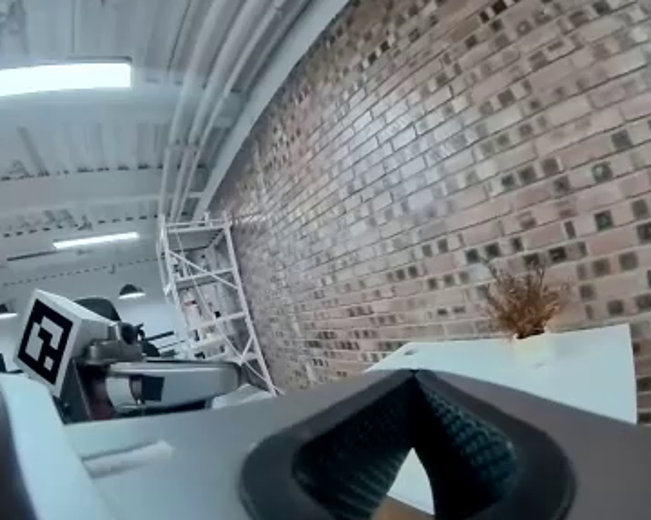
The real-world distance between the table at [552, 368] and the point at [601, 370] is approximately 115 mm.
From the lens, the table at [552, 368] is about 454 mm away.
The point at [340, 370] and the point at [595, 339] are 1348 mm apart.
